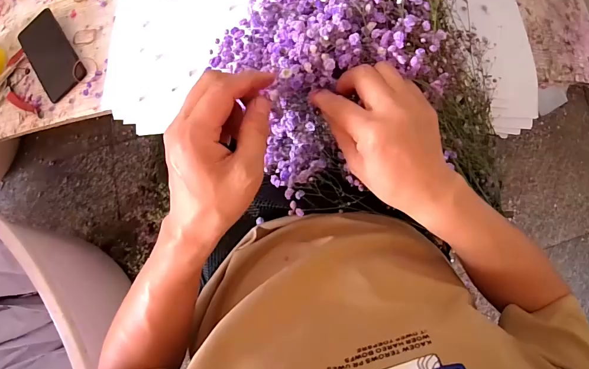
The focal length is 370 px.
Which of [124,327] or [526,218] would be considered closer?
[124,327]

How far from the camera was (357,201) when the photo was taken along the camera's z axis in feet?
1.303

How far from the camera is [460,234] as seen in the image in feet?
0.984

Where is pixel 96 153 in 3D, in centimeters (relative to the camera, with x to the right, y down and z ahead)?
(-68.4, -11.5, 112.8)

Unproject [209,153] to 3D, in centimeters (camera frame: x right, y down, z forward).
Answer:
(-5.8, -2.2, 24.5)

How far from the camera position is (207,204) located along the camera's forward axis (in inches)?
10.08

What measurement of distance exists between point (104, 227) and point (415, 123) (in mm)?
1108

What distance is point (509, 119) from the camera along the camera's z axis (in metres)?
0.495

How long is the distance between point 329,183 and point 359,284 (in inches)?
5.08

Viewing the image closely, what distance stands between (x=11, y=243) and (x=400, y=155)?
624 millimetres

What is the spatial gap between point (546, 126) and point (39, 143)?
6.221 feet

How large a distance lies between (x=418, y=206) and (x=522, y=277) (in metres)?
0.137

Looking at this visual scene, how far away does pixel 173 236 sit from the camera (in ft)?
0.911

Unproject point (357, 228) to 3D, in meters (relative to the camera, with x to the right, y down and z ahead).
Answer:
(0.065, 0.045, 0.370)

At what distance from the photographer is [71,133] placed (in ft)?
3.685

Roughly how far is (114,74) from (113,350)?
0.377 metres

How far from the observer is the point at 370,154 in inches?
11.18

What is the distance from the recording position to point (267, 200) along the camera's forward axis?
41.0 cm

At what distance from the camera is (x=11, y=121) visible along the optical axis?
475mm
